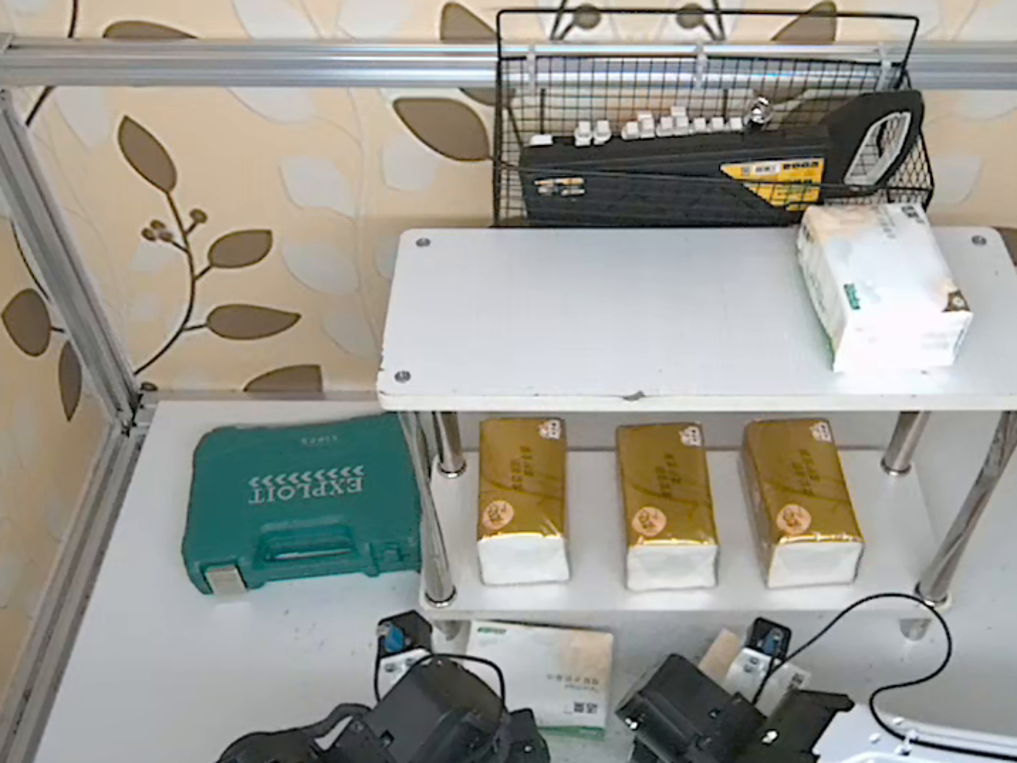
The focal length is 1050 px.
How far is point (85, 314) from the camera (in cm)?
115.3
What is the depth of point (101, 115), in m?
0.998
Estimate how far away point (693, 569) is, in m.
0.962
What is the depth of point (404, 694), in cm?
56.4
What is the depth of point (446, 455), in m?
1.058
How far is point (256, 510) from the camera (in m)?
1.067
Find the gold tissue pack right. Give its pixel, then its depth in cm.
(808, 527), 93.5 cm
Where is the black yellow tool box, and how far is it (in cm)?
(752, 162), 81.9 cm
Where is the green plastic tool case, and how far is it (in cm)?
(308, 498), 107.0 cm
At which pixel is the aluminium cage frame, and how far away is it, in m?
(20, 83), 0.966 m
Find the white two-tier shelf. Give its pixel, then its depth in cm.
(602, 331), 79.6 cm
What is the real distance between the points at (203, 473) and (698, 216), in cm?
57.7
